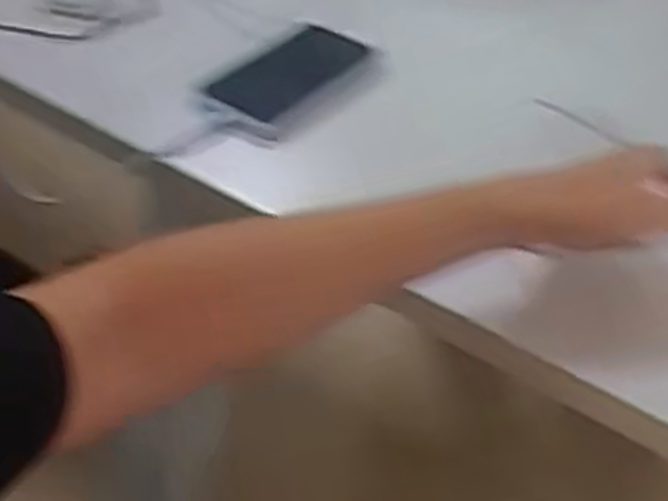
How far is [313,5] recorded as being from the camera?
2.922 feet

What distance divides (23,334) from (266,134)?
0.955ft

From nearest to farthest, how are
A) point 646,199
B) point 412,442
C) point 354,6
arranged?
point 646,199, point 354,6, point 412,442

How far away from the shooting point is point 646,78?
1030 millimetres

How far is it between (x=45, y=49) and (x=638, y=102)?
0.59 metres

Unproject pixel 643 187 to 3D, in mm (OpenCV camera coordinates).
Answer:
(180, -37, 593)

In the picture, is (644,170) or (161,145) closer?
(644,170)

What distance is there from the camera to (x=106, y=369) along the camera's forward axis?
43.8cm

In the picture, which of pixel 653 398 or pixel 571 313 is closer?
pixel 653 398

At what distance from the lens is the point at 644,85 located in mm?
1031

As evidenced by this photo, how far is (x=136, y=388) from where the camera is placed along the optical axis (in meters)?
0.45

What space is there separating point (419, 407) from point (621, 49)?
679mm

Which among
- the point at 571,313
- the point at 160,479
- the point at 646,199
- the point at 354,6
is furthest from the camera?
the point at 160,479

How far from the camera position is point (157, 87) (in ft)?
2.56

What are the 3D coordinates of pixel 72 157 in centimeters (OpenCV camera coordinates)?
(-19.3, -6.9, 72.3)

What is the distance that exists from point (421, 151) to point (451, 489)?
0.91m

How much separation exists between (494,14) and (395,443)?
0.78m

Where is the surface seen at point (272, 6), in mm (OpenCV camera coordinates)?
(-55, -214, 878)

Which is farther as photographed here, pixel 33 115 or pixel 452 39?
pixel 452 39

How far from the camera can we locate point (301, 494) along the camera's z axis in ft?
4.39

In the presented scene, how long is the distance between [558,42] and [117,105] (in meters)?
0.46

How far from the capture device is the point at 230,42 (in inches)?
31.52

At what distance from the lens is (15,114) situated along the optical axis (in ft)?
2.40
